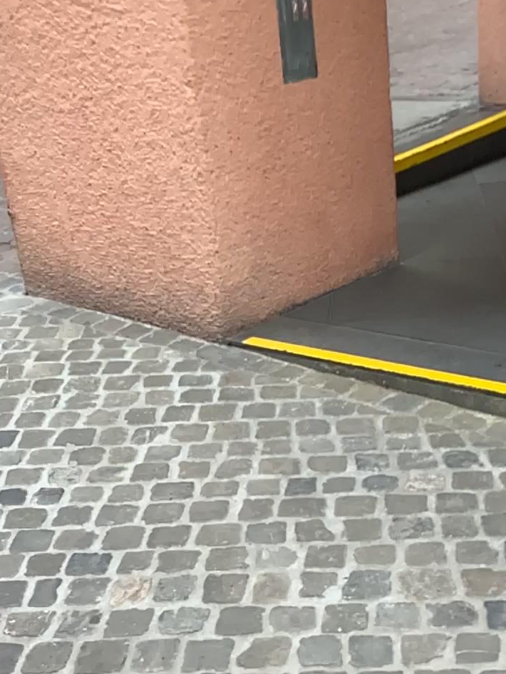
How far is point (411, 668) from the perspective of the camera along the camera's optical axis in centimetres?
210

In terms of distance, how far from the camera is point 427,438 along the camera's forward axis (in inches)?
113

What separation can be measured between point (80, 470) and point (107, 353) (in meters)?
0.73

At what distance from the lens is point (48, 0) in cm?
361

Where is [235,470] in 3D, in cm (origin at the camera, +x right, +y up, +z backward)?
(-5, -34, -284)

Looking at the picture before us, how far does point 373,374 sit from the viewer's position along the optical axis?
3208 mm

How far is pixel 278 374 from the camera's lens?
10.9 ft

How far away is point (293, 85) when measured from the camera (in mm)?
3670

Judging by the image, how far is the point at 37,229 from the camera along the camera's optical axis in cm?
401

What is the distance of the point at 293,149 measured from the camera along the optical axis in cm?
370

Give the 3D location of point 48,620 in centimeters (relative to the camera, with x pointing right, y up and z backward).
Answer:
(-43, -60, -237)

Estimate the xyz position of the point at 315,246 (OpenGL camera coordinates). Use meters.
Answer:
(0.21, 0.30, -3.84)

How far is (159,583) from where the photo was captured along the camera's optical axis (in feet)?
8.01
